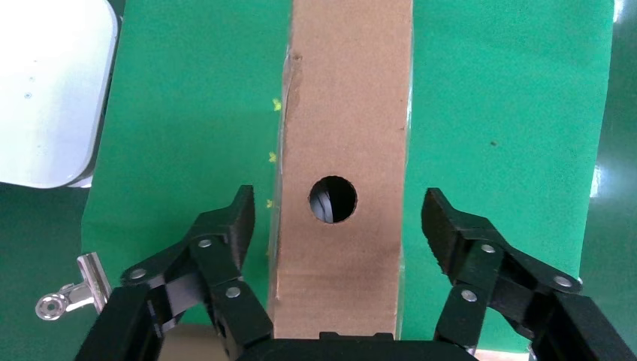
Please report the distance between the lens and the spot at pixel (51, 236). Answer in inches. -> 14.4 inches
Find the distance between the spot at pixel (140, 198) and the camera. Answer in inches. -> 14.4 inches
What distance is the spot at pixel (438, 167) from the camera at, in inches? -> 15.5 inches
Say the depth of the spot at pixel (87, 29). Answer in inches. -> 14.5 inches
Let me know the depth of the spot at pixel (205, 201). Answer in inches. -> 14.6 inches
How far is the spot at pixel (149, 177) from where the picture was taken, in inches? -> 14.4 inches
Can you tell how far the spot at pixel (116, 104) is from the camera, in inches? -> 14.2 inches
